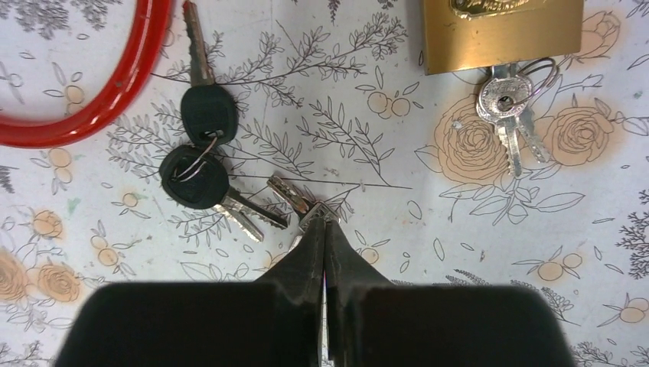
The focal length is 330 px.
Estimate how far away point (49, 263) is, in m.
0.197
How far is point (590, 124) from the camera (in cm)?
14.0
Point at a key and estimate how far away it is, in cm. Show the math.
Position in the image: (197, 186)
Edges: (168, 155), (262, 239)
Size in the image = √((262 - 168)² + (239 - 155)²) = 126 px
Real size ≈ 6.2 cm
Depth = focal length · real size / size in the image = 330 · 6.2 / 126 = 16.2 cm
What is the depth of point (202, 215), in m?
0.176
